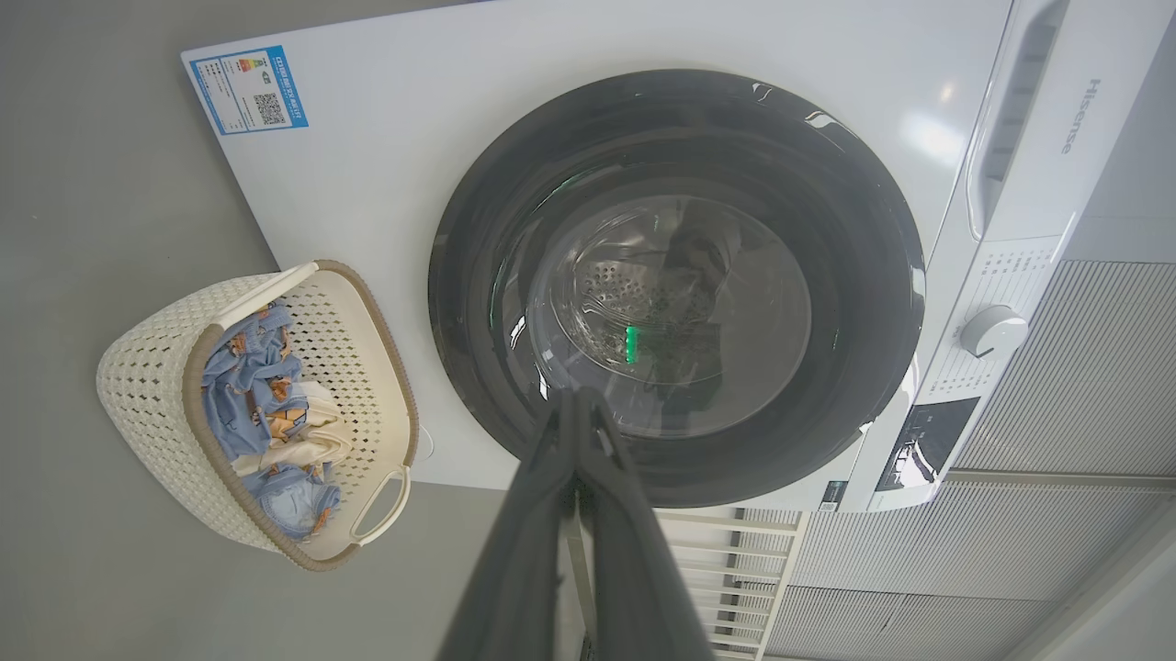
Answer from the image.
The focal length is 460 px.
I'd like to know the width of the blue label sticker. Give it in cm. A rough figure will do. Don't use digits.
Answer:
six centimetres
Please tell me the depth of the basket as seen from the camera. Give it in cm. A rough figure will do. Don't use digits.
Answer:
thirty-three centimetres
